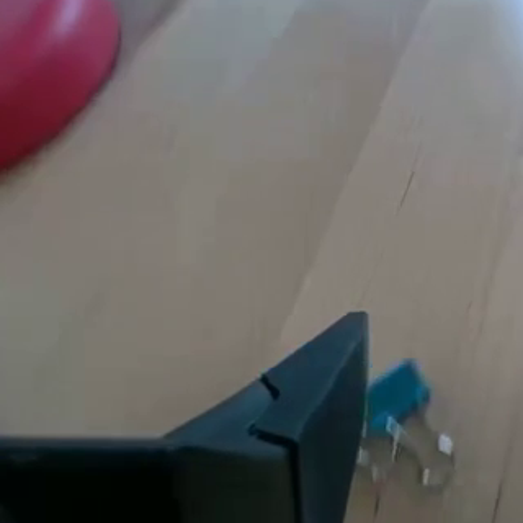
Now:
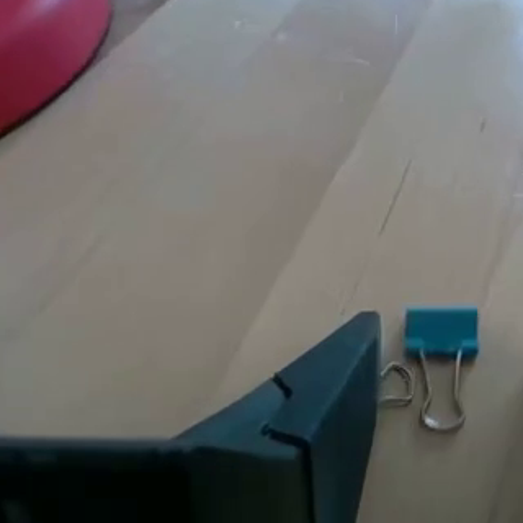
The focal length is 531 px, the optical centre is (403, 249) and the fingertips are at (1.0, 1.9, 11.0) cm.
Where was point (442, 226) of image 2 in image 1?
[444, 229]
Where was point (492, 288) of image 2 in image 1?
[491, 291]
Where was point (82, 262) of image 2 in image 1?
[117, 276]
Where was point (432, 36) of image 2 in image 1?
[427, 39]
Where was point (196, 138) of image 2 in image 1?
[214, 149]
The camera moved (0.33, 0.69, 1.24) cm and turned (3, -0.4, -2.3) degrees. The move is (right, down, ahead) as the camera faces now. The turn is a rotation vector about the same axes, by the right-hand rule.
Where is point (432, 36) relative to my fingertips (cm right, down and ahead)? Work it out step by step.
Same point in image 1: (427, 39)
Lens distortion: small
Without the rotation = (427, 39) rotated by (-3, 0.4, 2.3) degrees = (438, 72)
Parallax in y = 72 - 36 = 36 px
Pixels from centre = 72 - 249 = -177 px
Depth = (focal length * move down - pixels from centre * move ahead) / parallax = (531 * 0.69 - (-177) * 1.24) / 36 = (366.39 - (-219.48)) / 36 = 585.87 / 36 = 16.3 cm
Right of the camera = (x - centre x) * depth / focal length = (432 - 403) * 16.3 / 531 = 0.9 cm
Down from the camera = (y - centre y) * depth / focal length = (36 - 249) * 16.3 / 531 = -6.5 cm
Offset = (right, down, depth) - fingertips = (0.9, -6.5, 16.3) - (1.0, 1.9, 11.0) = (-0.1, -8.4, 5.3) cm
Would closing now pinch that exact spot? no
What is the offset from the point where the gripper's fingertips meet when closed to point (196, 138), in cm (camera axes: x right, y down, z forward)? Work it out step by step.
Same point in image 1: (214, 149)
Lens distortion: small
Without the rotation = (214, 149) rotated by (-3, 0.4, 2.3) degrees = (223, 170)
Parallax in y = 170 - 138 = 32 px
Pixels from centre = 170 - 249 = -79 px
Depth = (focal length * move down - pixels from centre * move ahead) / parallax = (531 * 0.69 - (-79) * 1.24) / 32 = (366.39 - (-97.96)) / 32 = 464.35 / 32 = 14.5 cm
Right of the camera = (x - centre x) * depth / focal length = (196 - 403) * 14.5 / 531 = -5.7 cm
Down from the camera = (y - centre y) * depth / focal length = (138 - 249) * 14.5 / 531 = -3.0 cm
Offset = (right, down, depth) - fingertips = (-5.7, -3.0, 14.5) - (1.0, 1.9, 11.0) = (-6.7, -4.9, 3.5) cm
Would closing now pinch that exact spot? no
